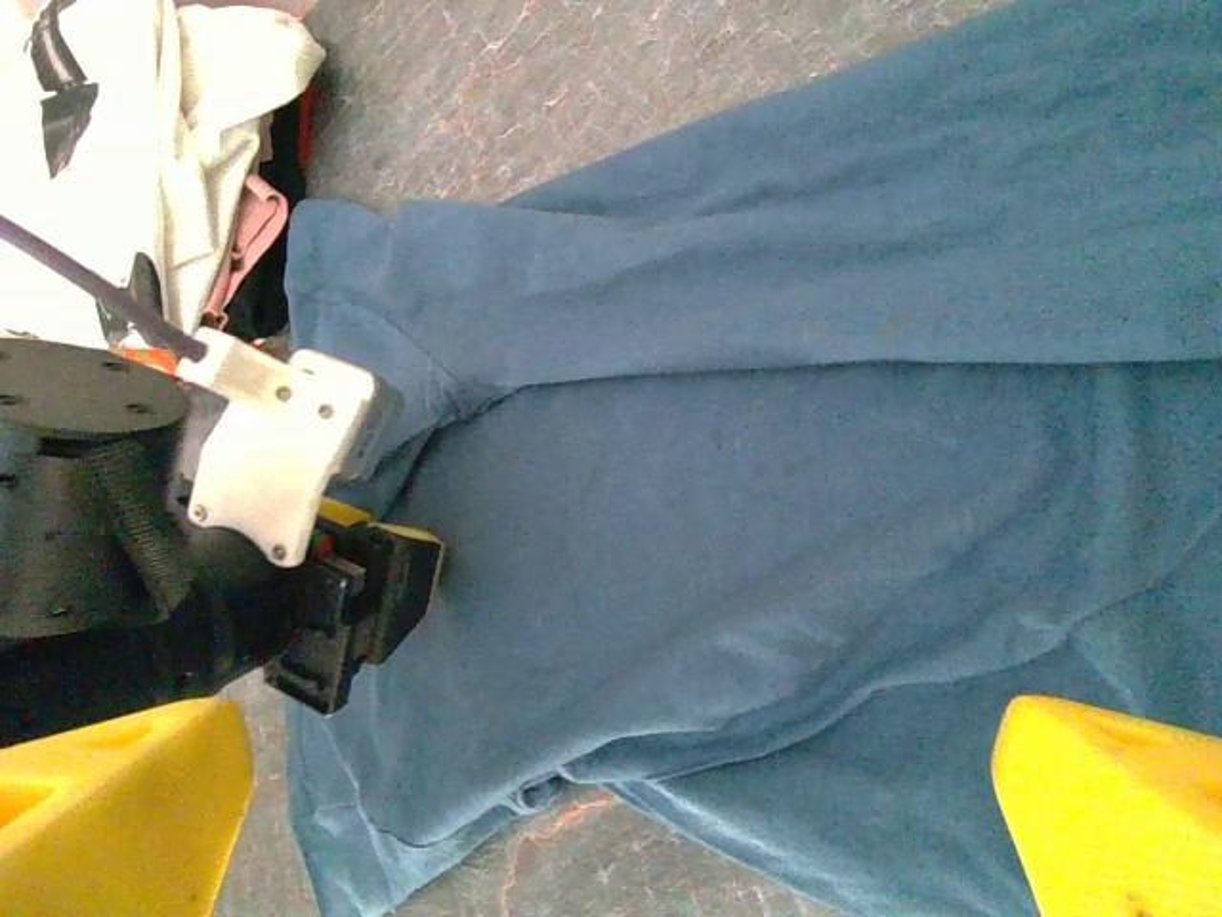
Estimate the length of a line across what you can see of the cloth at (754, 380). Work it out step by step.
Physical size: about 27.2 cm
Opposite edges: (754, 106), (754, 864)
Apparent size = 864 - 106 = 758 px
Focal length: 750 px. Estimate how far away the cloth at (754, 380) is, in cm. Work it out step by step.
Depth = focal length * physical size / apparent size = 750 * 27.2 / 758 = 26.9 cm
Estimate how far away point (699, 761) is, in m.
0.26
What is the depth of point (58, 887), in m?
0.06
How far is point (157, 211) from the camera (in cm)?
42.1
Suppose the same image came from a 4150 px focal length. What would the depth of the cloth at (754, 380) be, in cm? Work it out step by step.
Depth = focal length * physical size / apparent size = 4150 * 27.2 / 758 = 148.9 cm
